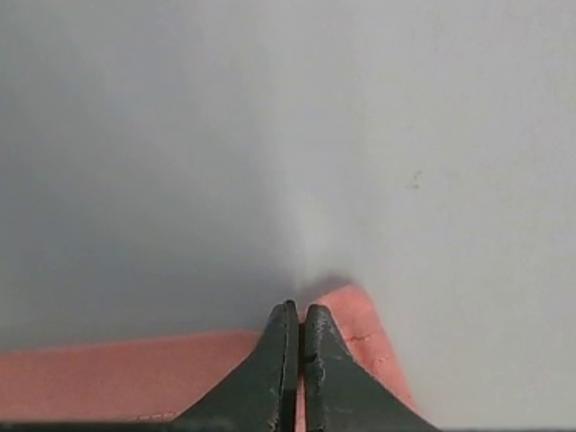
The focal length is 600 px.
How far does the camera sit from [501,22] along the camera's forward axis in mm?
155

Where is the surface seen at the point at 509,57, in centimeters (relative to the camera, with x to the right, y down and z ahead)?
(5.8, -4.2, 15.6)

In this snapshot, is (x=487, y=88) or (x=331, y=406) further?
(x=487, y=88)

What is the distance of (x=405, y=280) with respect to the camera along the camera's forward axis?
5.87 inches

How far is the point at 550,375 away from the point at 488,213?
0.172 ft

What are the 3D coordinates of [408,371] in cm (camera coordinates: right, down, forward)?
(3.1, 4.0, 15.1)

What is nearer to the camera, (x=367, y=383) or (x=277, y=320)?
(x=367, y=383)

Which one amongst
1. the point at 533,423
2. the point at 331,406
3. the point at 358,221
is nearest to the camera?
the point at 331,406

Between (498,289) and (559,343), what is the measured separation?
0.093 feet

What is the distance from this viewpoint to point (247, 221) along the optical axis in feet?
0.443

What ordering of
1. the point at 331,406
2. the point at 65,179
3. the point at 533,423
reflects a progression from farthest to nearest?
the point at 533,423, the point at 65,179, the point at 331,406

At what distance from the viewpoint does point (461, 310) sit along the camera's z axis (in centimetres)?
15.5

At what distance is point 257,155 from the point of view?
135mm

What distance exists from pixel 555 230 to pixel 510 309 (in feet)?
0.085

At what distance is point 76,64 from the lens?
122 millimetres

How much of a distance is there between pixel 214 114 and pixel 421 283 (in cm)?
6.6

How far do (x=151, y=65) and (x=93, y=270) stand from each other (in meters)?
0.045

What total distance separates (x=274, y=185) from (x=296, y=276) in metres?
0.022

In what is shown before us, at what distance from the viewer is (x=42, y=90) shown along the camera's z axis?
120 mm

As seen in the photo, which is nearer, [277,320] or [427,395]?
[277,320]

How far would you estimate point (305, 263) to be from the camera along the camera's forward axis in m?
0.140

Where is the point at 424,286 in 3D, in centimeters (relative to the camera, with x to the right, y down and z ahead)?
(3.5, 1.8, 15.1)

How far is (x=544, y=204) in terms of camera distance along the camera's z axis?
162 mm
